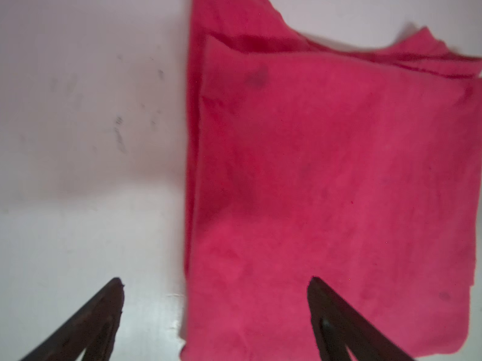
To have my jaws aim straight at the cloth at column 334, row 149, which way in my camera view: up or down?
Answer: up
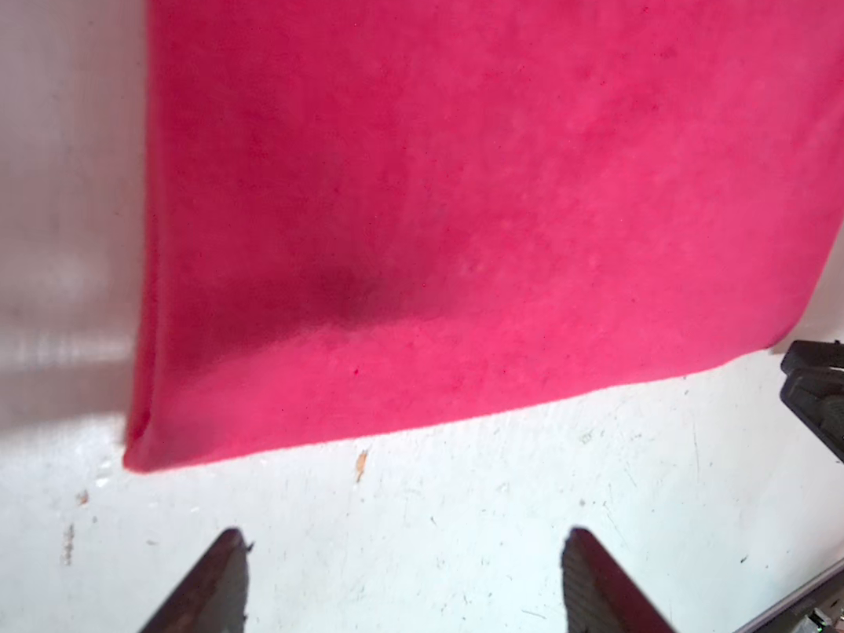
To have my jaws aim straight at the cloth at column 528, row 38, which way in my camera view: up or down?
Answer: up
